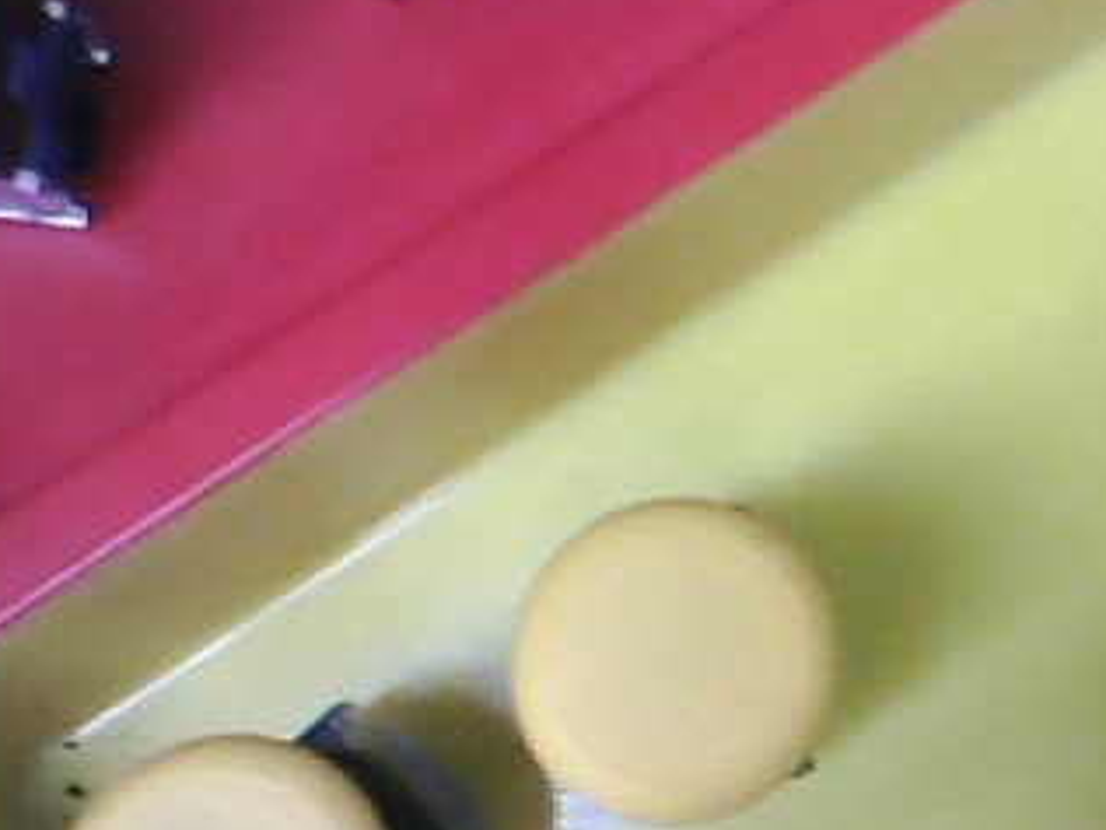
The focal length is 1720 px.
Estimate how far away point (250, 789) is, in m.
0.200
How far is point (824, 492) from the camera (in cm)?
27.5
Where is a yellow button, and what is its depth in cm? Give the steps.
Position in the image: (677, 635)
Edge pixels: (675, 502), (675, 821)
Size in pixels = 821 − 502 = 319 px
True size ≈ 3.7 cm
Depth = focal length × true size ÷ size in pixels = 1720 × 3.7 ÷ 319 = 19.9 cm
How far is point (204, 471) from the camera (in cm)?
24.7
